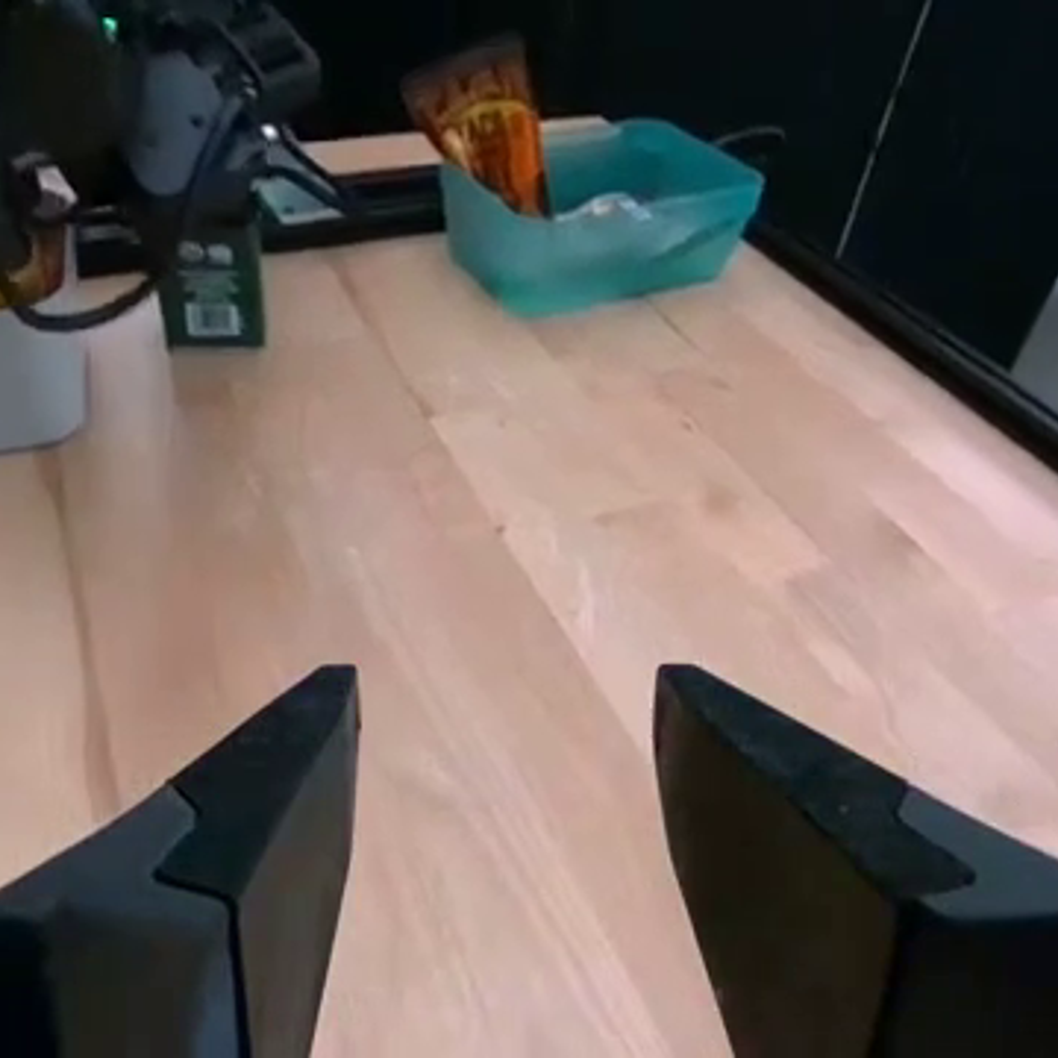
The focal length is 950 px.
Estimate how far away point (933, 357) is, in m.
0.560
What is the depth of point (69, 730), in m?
0.355
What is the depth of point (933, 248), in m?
1.630
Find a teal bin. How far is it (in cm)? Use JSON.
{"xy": [589, 260], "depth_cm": 58.7}
